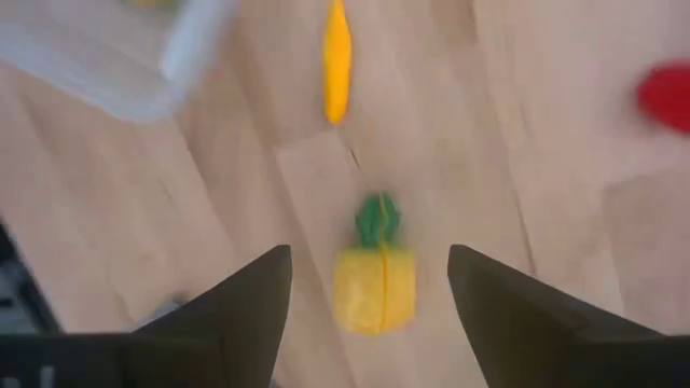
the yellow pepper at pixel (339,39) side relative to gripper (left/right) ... left
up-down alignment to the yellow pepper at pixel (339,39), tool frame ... 6.9 cm up
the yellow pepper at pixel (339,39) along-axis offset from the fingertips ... 10.8 cm
